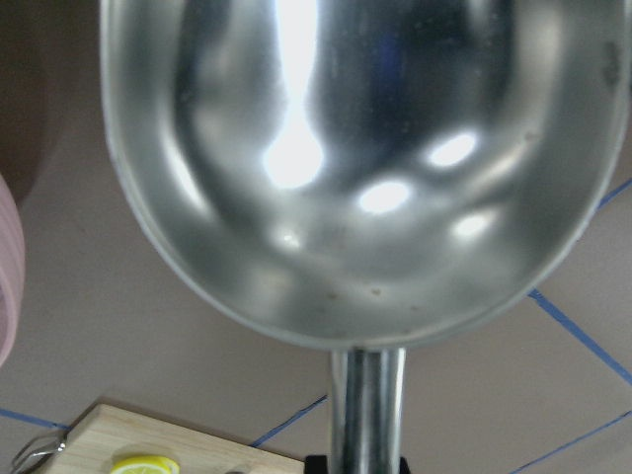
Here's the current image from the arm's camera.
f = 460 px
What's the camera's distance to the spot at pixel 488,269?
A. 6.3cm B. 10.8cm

B.

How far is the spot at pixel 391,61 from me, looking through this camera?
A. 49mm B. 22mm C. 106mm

C.

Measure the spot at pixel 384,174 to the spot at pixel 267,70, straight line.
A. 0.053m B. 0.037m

B.

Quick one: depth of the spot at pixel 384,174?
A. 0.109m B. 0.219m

A.

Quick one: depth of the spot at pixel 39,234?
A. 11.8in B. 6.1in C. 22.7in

A.

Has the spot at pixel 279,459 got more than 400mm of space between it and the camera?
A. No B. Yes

B.

